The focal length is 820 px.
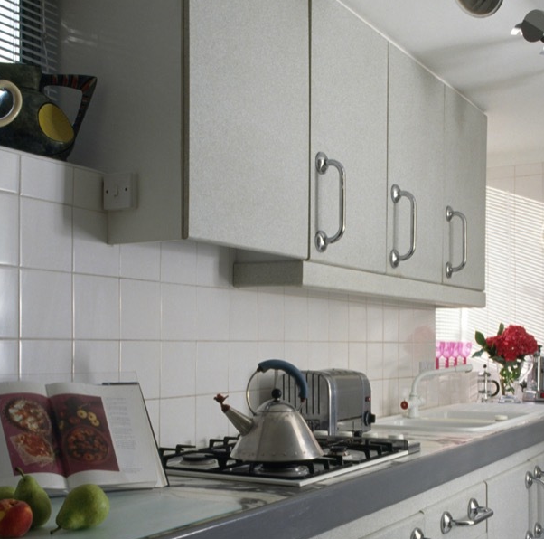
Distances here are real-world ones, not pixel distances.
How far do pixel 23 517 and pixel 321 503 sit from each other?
0.62 meters

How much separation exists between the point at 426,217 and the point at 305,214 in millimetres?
886

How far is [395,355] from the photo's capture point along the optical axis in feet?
11.6

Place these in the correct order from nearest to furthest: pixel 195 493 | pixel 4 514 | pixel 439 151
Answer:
pixel 4 514 → pixel 195 493 → pixel 439 151

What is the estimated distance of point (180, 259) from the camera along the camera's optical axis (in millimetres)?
2350

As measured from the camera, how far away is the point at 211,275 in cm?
247

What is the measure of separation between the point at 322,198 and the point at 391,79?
2.34ft

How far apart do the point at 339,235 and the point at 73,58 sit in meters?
0.89

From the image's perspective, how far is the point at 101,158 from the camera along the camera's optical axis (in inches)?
84.8

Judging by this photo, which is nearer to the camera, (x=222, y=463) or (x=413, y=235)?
(x=222, y=463)

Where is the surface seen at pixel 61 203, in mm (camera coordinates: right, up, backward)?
(-493, 152, -2005)

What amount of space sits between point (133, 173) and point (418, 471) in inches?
40.7

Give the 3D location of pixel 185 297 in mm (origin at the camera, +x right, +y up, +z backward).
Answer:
(-243, -81, -2357)

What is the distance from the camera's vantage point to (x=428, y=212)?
10.3ft

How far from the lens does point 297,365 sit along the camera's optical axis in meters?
2.86

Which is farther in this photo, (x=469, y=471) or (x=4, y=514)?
(x=469, y=471)

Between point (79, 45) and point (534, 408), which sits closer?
point (79, 45)

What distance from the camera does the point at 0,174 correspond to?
1.86m

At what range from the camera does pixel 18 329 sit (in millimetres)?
1874

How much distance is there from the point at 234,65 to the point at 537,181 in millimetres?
3025

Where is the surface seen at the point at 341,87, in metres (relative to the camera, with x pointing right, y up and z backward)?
(0.22, 0.56, -2.62)

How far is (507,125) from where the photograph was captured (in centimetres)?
412

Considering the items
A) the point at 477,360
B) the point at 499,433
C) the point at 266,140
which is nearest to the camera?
the point at 266,140
